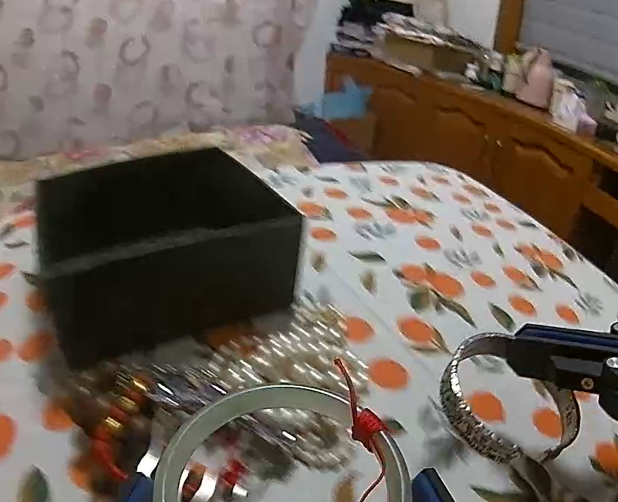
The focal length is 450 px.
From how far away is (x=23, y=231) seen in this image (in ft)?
1.01

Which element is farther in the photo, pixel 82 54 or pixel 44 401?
pixel 82 54

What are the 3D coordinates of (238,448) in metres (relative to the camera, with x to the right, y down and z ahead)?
(-0.028, 0.078, 0.166)

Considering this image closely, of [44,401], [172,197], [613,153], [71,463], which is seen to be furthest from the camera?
[613,153]

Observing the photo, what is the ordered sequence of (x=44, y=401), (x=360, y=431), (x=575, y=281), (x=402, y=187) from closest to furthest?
(x=360, y=431)
(x=44, y=401)
(x=575, y=281)
(x=402, y=187)

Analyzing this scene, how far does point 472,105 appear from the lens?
1539 mm

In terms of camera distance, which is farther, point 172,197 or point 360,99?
point 360,99

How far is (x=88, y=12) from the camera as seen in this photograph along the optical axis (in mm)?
1619

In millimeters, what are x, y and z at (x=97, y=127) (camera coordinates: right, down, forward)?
(-953, -624, 1894)

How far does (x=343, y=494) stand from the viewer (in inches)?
6.15

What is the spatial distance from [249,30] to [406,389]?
2142 millimetres

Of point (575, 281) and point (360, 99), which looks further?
point (360, 99)

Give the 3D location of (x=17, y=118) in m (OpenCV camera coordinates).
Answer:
(-1.256, -0.676, 1.660)

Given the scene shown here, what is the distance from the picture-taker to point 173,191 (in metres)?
0.31

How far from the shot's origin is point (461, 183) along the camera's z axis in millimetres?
487

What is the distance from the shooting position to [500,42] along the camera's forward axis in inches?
70.43

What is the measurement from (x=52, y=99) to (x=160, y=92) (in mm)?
501

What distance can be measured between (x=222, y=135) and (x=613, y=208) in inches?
48.51

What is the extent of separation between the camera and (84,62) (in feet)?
5.63

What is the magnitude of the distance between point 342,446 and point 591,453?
0.447ft

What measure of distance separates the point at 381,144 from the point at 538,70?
790 millimetres

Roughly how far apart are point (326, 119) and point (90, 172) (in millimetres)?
1766

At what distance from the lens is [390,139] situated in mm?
1949
